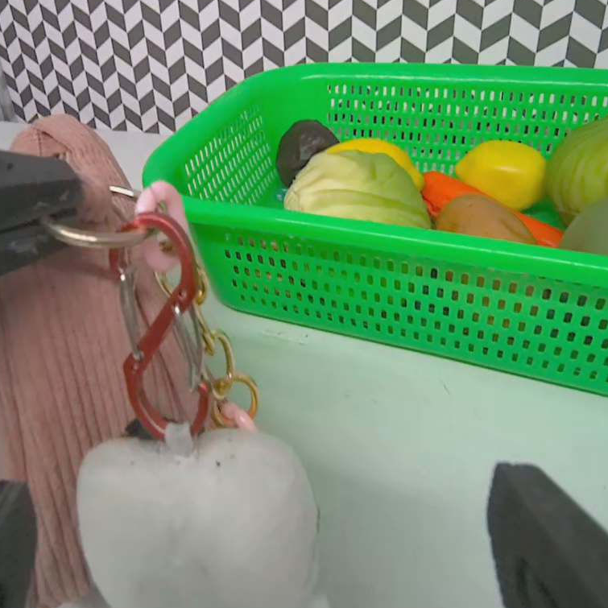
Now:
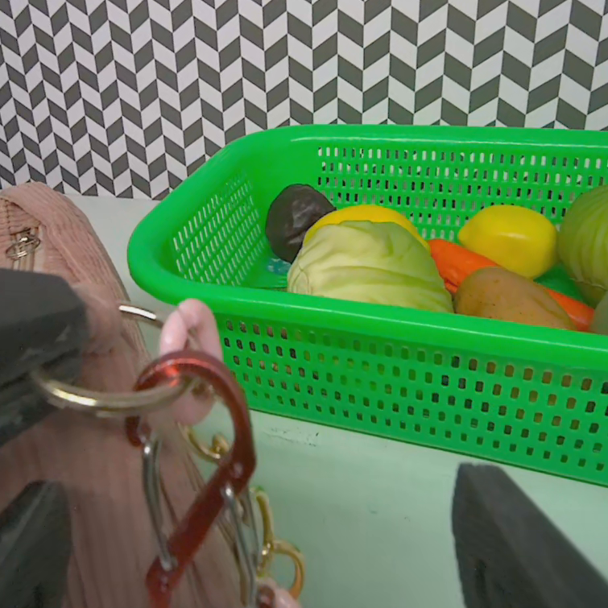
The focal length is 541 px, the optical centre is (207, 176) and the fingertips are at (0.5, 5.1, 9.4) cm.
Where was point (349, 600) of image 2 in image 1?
[321, 465]
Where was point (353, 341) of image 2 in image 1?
[332, 252]
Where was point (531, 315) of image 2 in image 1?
[493, 232]
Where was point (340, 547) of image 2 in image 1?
[318, 423]
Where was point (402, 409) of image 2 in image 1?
[376, 313]
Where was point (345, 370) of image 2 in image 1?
[328, 278]
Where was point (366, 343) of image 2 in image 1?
[344, 254]
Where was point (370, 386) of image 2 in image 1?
[348, 293]
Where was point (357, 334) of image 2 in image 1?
[334, 245]
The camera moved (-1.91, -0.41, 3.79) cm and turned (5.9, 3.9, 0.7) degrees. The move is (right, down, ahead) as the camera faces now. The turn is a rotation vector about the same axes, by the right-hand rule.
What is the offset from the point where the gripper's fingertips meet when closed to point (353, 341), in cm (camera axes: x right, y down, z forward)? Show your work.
Match in image 1: (332, 252)
Lens distortion: small
With the camera's turn undone = (332, 252) rotated by (-5.9, -3.9, -0.7) degrees = (297, 307)
Parallax in x = 297 - 353 = -56 px
Pixels from centre = 297 - 207 = 90 px
Depth = (focal length * move right - pixels from centre * move ahead) / parallax = (541 * (-1.91) - 90 * 3.79) / (-56) = (-1033.31 - 341.1) / (-56) = -1374.41 / (-56) = 24.5 cm
Right of the camera ~ 6.6 cm
Down from the camera ~ 6.9 cm
Offset = (right, down, depth) - fingertips = (6.6, 6.9, 24.5) - (0.5, 5.1, 9.4) = (6.1, 1.8, 15.1) cm
Is that point where the fingertips would close? no
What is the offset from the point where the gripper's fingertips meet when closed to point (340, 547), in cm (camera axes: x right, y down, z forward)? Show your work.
Match in image 1: (318, 423)
Lens distortion: small
With the camera's turn undone = (318, 423) rotated by (-5.9, -3.9, -0.7) degrees = (288, 489)
Parallax in y = 489 - 547 = -58 px
Pixels from centre = 489 - 176 = 313 px
Depth = (focal length * move down - pixels from centre * move ahead) / parallax = (541 * (-0.41) - 313 * 3.79) / (-58) = (-221.81 - 1186.27) / (-58) = -1408.08 / (-58) = 24.3 cm
Right of the camera ~ 5.9 cm
Down from the camera ~ 15.5 cm
Offset = (right, down, depth) - fingertips = (5.9, 15.5, 24.3) - (0.5, 5.1, 9.4) = (5.4, 10.4, 14.9) cm
Is that point where the fingertips would close? no
